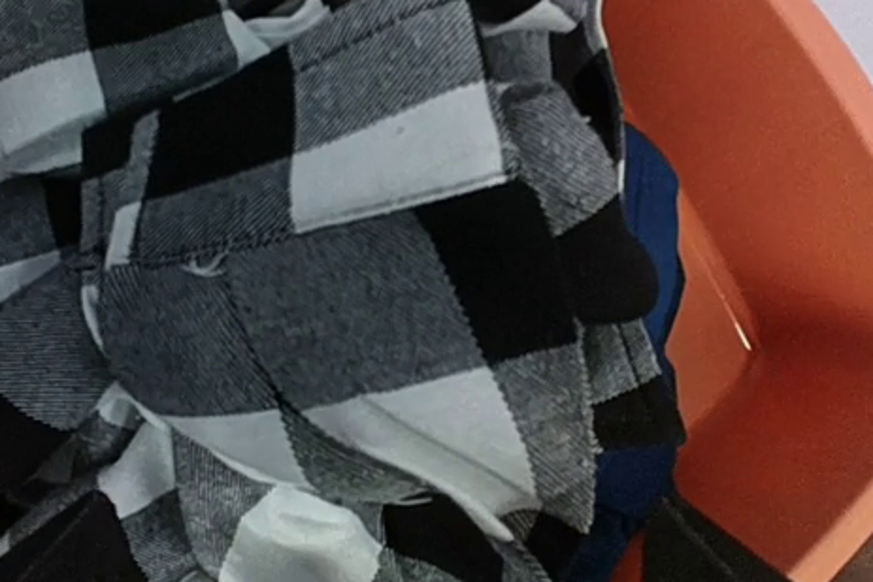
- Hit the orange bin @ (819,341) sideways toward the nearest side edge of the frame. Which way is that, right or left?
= right
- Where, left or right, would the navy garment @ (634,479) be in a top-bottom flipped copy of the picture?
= right
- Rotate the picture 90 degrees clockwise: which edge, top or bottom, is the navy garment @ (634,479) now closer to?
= bottom
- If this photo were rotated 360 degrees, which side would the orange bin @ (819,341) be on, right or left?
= right
